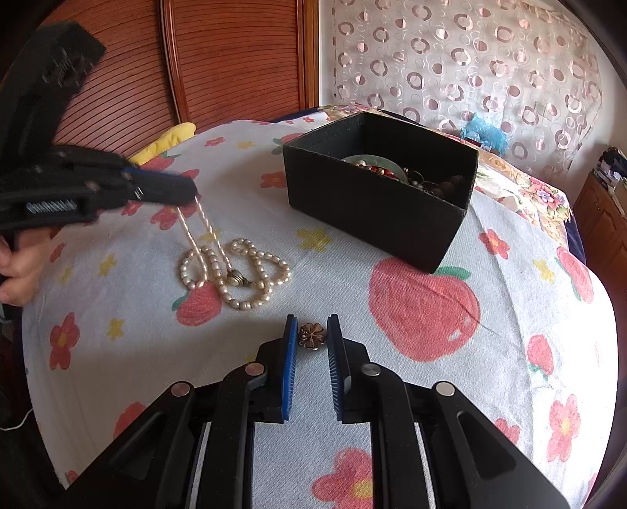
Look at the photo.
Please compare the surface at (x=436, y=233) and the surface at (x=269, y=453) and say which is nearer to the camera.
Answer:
surface at (x=269, y=453)
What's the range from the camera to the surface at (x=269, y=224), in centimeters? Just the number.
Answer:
18.5
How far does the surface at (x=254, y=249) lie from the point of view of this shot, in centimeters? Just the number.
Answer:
16.6
